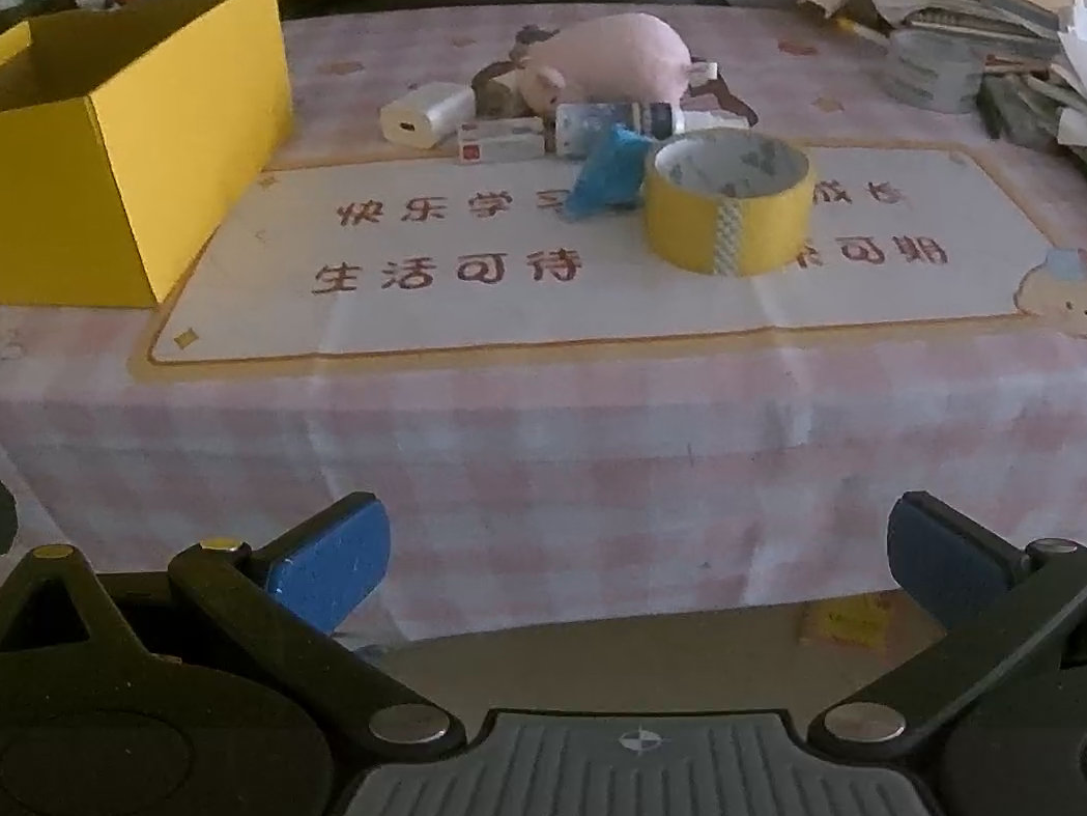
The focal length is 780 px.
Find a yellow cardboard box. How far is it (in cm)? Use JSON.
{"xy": [67, 165], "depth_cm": 28.8}
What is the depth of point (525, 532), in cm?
35.3
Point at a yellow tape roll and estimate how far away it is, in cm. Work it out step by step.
Location: (712, 226)
Endpoints: (644, 198), (811, 204)
Size in pixels = √((811 - 644)² + (204 - 198)²) = 167 px
Real size ≈ 8.4 cm
Distance = focal length · real size / size in pixels = 780 · 8.4 / 167 = 39.2 cm
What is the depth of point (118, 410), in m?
0.29
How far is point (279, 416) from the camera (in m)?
0.30
